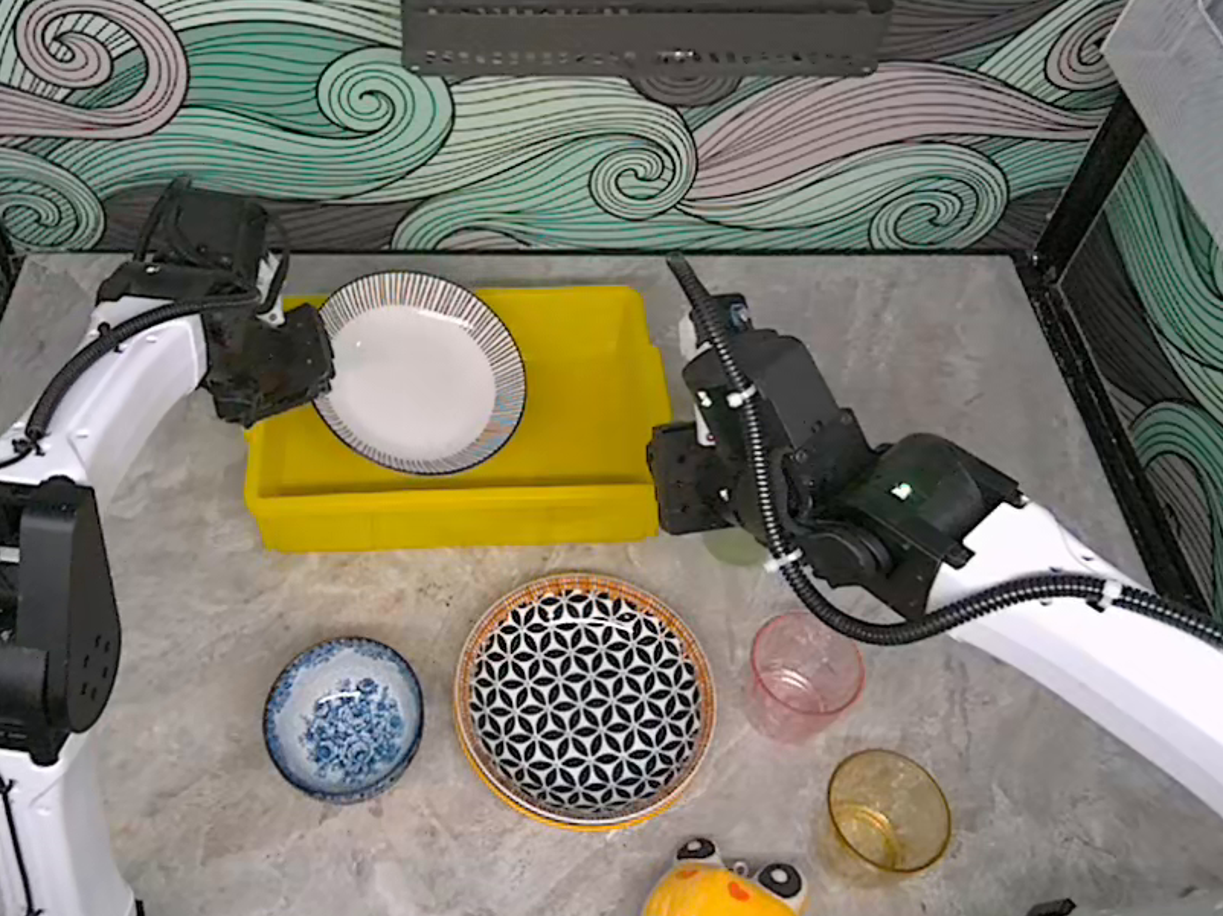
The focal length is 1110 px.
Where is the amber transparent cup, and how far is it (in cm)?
(886, 817), 83.7 cm
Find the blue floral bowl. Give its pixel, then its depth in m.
(345, 718), 0.855 m
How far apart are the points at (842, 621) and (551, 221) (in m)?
0.76
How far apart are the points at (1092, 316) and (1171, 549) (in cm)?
27.8
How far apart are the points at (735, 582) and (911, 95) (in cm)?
52.2
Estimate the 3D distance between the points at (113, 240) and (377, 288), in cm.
41.7
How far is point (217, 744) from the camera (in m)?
0.89
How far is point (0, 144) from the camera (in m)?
1.16
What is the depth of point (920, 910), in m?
0.81
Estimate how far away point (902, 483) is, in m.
0.54
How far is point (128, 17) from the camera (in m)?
1.06
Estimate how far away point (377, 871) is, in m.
0.82
